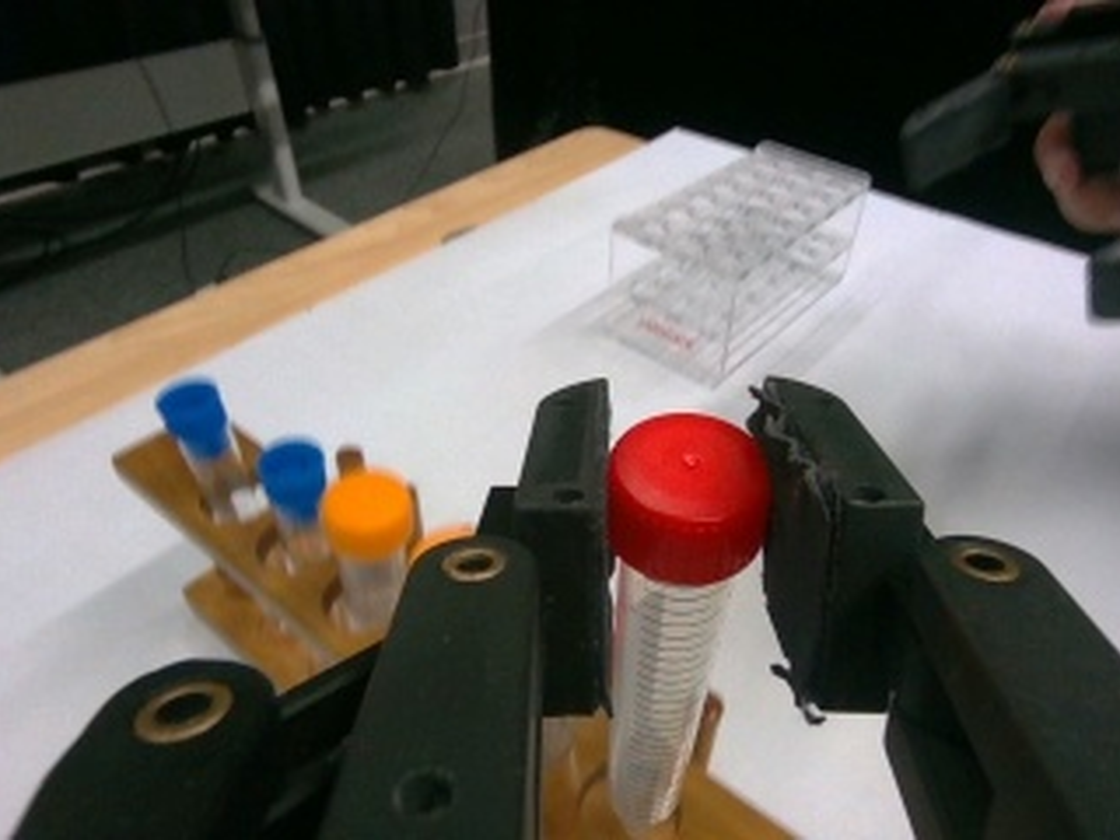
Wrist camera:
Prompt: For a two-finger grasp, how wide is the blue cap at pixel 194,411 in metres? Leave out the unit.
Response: 0.015

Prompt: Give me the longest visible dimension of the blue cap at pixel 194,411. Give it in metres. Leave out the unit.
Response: 0.022

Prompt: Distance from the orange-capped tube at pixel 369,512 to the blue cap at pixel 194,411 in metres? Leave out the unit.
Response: 0.070

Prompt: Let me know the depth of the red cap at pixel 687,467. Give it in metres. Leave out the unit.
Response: 0.090

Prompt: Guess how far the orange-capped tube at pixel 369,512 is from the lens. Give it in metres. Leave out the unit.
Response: 0.179

